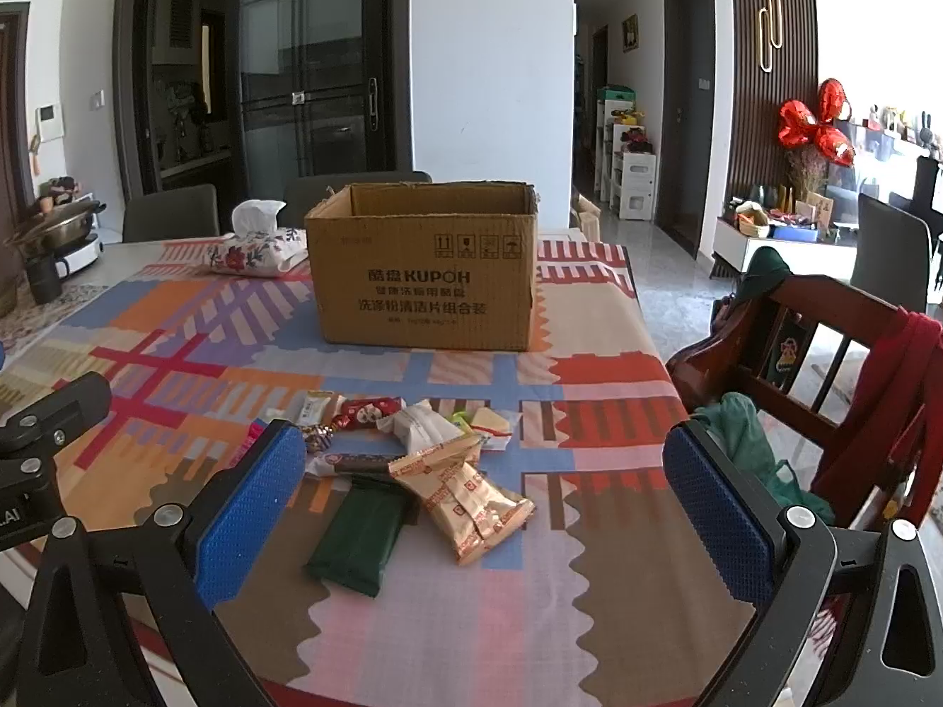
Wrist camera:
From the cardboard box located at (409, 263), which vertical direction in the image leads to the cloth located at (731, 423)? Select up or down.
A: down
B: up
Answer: A
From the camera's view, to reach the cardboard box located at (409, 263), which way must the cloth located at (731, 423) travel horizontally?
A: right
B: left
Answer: B
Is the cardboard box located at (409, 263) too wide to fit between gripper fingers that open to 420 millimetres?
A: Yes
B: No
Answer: B
